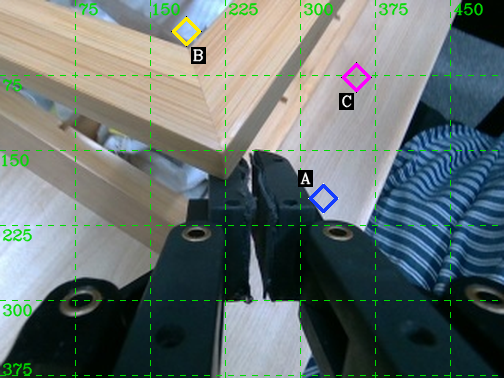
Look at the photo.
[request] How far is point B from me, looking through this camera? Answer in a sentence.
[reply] The depth is 16.8 centimetres.
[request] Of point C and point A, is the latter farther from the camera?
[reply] Nope
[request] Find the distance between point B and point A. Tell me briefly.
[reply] Roughly 13.4 centimetres.
